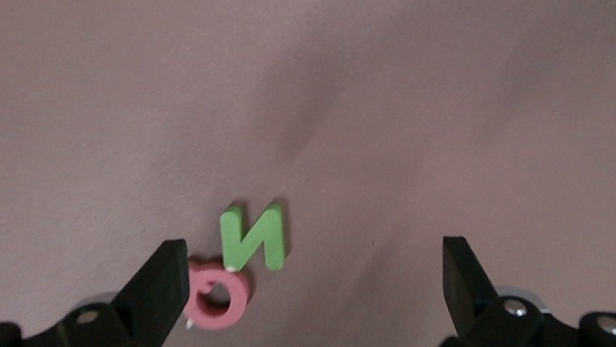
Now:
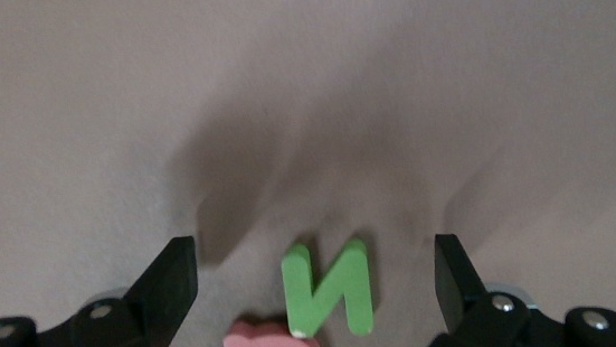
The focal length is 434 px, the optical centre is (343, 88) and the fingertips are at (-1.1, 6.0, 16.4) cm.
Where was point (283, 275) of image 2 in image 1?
[221, 228]
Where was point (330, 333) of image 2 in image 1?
[252, 268]
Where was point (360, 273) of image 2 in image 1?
[275, 227]
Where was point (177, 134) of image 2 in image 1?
[148, 125]
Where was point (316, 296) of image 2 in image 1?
[243, 242]
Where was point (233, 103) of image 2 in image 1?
[190, 105]
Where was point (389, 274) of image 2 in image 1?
[298, 229]
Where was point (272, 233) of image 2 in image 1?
[215, 198]
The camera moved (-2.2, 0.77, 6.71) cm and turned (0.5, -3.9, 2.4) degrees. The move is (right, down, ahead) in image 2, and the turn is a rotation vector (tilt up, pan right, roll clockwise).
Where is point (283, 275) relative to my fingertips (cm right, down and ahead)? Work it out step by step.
Same point in image 1: (221, 228)
Lens distortion: small
Without the rotation = (221, 228) rotated by (-0.5, 3.9, -2.4) degrees = (258, 234)
Disparity in y = 234 - 275 = -41 px
Pixels from centre = 234 - 88 = 146 px
Depth = (focal length * move down - pixels from centre * move ahead) / disparity = (434 * 0.77 - 146 * 6.71) / (-41) = (334.18 - 979.66) / (-41) = -645.48 / (-41) = 15.7 cm
Right of the camera = (x - centre x) * depth / focal length = (283 - 343) * 15.7 / 434 = -2.2 cm
Down from the camera = (y - centre y) * depth / focal length = (275 - 88) * 15.7 / 434 = 6.8 cm
Offset = (right, down, depth) - fingertips = (-2.2, 6.8, 15.7) - (-1.1, 6.0, 16.4) = (-1.1, 0.8, -0.7) cm
Between the fingers? yes
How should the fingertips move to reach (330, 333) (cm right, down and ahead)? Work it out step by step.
Same point in image 1: (252, 268)
Lens distortion: small
Without the rotation = (252, 268) rotated by (-0.5, 3.9, -2.4) degrees = (290, 273)
Disparity in y = 273 - 333 = -60 px
Pixels from centre = 273 - 88 = 185 px
Depth = (focal length * move down - pixels from centre * move ahead) / disparity = (434 * 0.77 - 185 * 6.71) / (-60) = (334.18 - 1241.35) / (-60) = -907.17 / (-60) = 15.1 cm
Right of the camera = (x - centre x) * depth / focal length = (330 - 343) * 15.1 / 434 = -0.5 cm
Down from the camera = (y - centre y) * depth / focal length = (333 - 88) * 15.1 / 434 = 8.5 cm
Offset = (right, down, depth) - fingertips = (-0.5, 8.5, 15.1) - (-1.1, 6.0, 16.4) = (0.6, 2.5, -1.3) cm
Between the fingers? no
